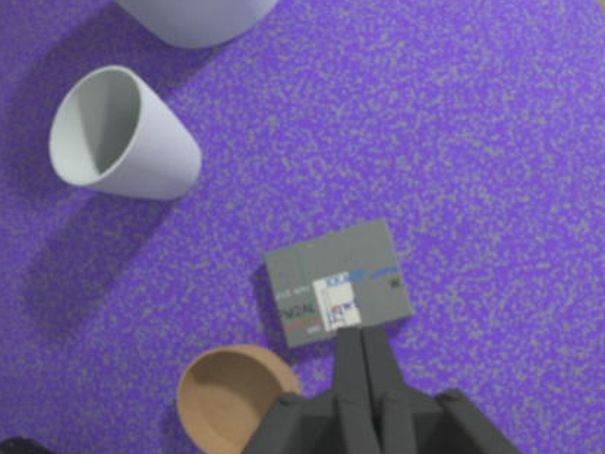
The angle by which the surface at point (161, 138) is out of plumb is 5°.
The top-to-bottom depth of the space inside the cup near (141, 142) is 62 mm.
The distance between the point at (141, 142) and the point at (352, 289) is 104 mm.
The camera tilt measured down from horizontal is 75°.
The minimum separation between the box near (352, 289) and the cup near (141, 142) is 54 mm.
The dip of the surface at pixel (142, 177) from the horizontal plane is 85°.
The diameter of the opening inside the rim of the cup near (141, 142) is 48 mm.
